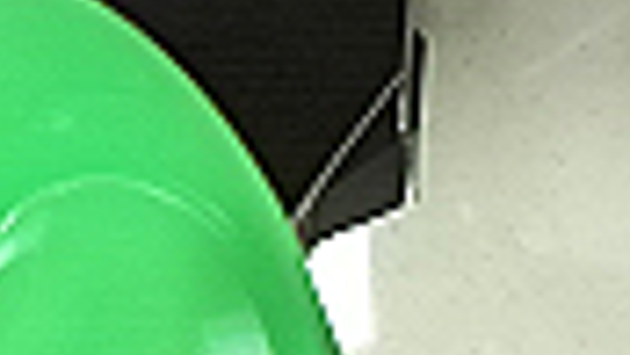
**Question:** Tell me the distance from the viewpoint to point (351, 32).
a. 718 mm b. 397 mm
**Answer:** b

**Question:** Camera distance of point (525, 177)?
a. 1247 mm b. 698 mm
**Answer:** b

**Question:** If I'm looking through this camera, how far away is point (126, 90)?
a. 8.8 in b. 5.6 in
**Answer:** b

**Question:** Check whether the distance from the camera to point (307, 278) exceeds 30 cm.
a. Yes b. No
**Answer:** b

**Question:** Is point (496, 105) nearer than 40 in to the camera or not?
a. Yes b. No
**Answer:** a

